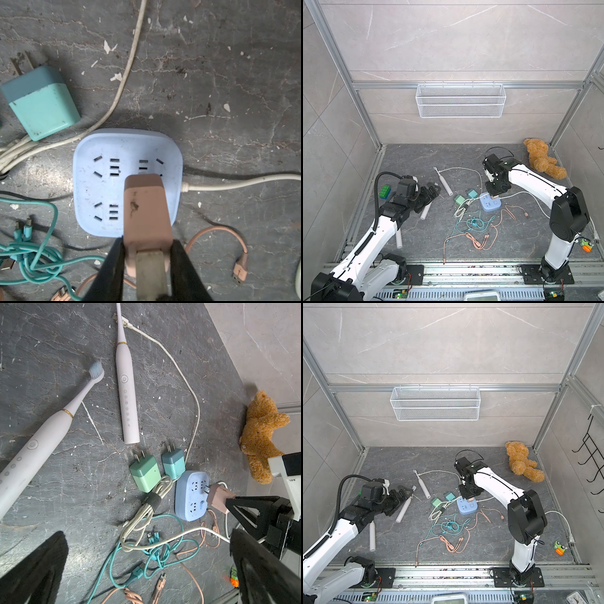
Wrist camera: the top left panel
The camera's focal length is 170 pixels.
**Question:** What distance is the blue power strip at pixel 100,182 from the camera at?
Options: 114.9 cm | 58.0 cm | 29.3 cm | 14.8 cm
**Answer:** 14.8 cm

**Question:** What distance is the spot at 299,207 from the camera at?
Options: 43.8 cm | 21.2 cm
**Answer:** 21.2 cm

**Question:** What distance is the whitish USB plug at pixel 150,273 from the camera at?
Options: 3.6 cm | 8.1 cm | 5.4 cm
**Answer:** 8.1 cm

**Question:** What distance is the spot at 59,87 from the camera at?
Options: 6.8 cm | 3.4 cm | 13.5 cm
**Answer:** 13.5 cm

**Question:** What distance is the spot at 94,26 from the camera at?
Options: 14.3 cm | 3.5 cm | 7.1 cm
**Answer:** 14.3 cm

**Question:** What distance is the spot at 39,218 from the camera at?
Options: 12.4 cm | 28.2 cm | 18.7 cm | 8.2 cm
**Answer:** 18.7 cm

